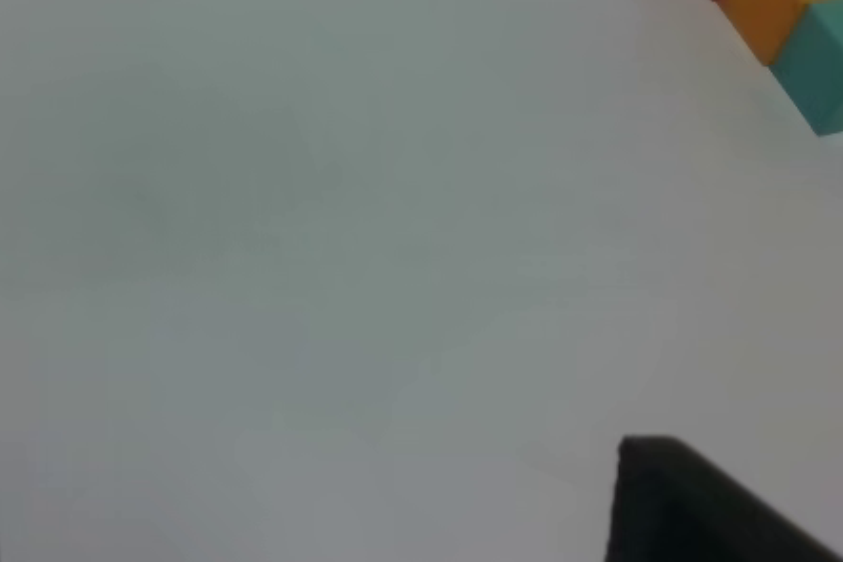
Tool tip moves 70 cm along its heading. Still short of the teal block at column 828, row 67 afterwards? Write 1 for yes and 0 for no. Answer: 0
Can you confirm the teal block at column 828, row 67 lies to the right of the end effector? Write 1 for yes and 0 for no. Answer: 1
